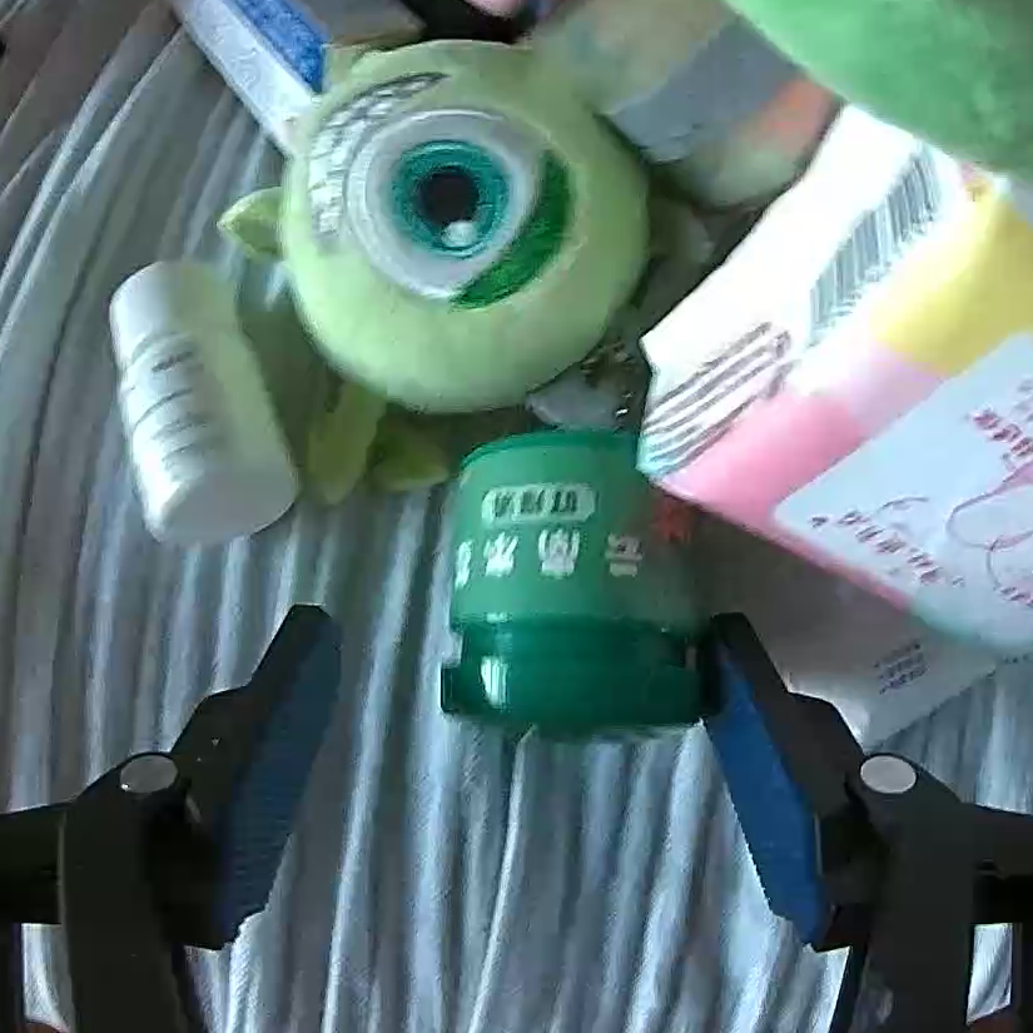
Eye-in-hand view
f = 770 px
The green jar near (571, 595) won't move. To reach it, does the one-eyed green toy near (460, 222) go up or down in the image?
Down
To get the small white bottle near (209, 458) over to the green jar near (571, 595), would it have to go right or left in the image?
Right
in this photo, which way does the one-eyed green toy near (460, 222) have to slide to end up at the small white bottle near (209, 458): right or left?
Left
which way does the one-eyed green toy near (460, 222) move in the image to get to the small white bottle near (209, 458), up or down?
Down
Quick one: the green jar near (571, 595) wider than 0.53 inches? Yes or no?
Yes
